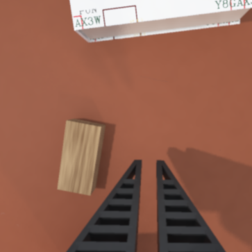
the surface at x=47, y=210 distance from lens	19.4 cm.
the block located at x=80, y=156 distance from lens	16.7 cm.
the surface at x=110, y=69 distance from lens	16.9 cm.
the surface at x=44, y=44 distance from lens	17.5 cm.
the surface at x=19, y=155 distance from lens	19.1 cm.
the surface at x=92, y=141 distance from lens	16.4 cm.
